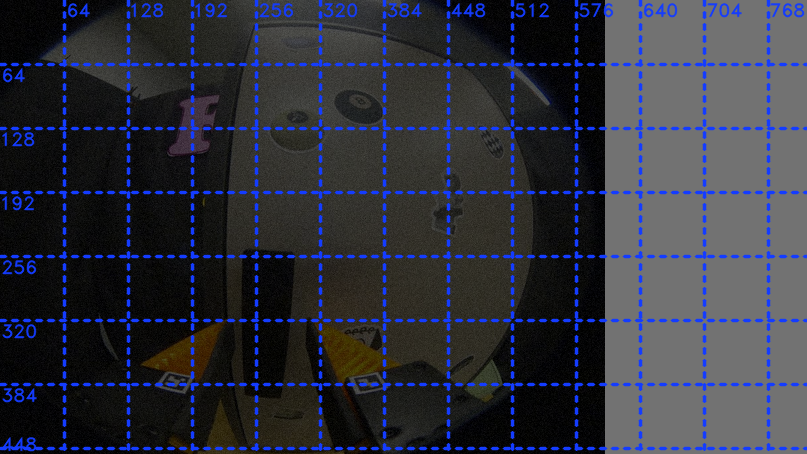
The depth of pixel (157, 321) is 69 cm.
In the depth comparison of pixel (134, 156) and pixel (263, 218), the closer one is pixel (263, 218).
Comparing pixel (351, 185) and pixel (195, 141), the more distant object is pixel (195, 141).
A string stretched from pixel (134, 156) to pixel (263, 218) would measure 102 cm.
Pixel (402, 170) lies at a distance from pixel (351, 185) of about 5 cm.
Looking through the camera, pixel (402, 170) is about 17 cm away.
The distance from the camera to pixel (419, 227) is 16 cm.
